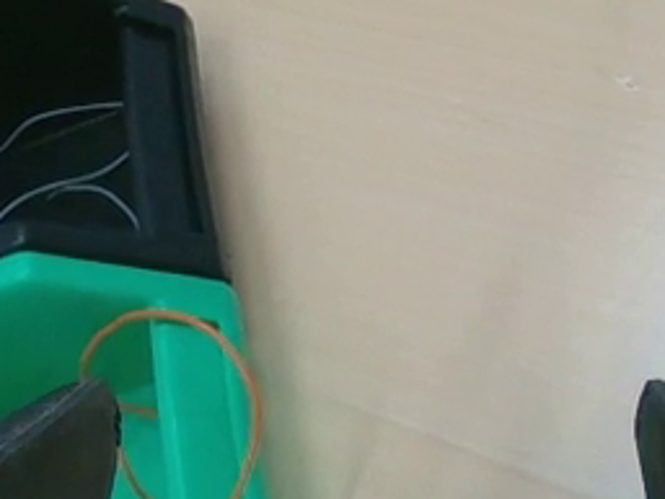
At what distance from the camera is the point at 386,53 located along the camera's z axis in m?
0.379

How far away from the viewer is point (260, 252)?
1.165ft

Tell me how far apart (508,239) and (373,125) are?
71 mm

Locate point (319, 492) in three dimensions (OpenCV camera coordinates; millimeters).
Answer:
(-4, 74, 306)

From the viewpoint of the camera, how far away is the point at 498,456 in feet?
0.959

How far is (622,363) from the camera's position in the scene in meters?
0.293

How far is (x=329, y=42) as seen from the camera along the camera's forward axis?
39.0 cm

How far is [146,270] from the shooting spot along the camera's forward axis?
300mm

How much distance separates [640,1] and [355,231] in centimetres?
12.9

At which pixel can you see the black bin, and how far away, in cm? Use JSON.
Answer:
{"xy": [161, 148], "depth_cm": 33.2}

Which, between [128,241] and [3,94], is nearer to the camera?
[128,241]

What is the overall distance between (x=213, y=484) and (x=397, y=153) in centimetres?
14.0

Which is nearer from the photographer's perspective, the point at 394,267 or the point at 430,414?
the point at 430,414

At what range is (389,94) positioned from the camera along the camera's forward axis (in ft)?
1.210

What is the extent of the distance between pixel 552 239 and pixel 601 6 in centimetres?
9.4

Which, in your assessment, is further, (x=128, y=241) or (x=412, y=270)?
(x=412, y=270)

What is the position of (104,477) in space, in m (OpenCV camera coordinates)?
(-0.033, 0.033, 0.148)

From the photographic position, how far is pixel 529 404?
0.973 ft
